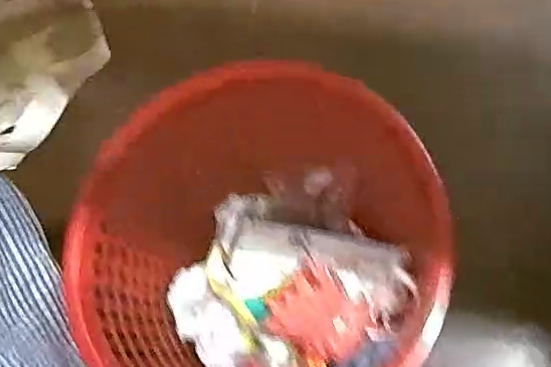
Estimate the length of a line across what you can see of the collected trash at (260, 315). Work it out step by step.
Actual span ≈ 13.5 cm
Endpoints: (200, 360), (367, 238)
Span in pixels = sqrt((367 - 200)^2 + (360 - 238)^2) = 207 px
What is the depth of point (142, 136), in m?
0.337
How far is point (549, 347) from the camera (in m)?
0.447
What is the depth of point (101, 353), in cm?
31.5
